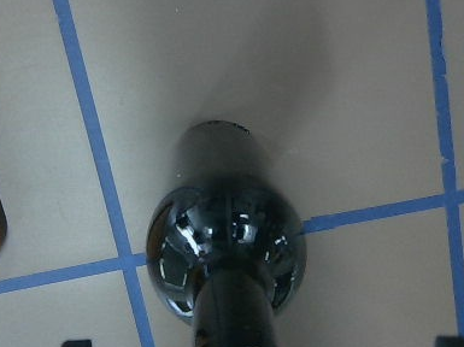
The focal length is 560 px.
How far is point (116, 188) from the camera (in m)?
0.40
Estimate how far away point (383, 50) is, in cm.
38.0
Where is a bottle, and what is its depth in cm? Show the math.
Position in the image: (225, 242)
Edge pixels: (152, 279), (300, 279)
Size in pixels = 300 - 152 = 148 px
Real size ≈ 6.4 cm
Distance = focal length · real size / size in pixels = 560 · 6.4 / 148 = 24.2 cm
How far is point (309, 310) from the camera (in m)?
0.43
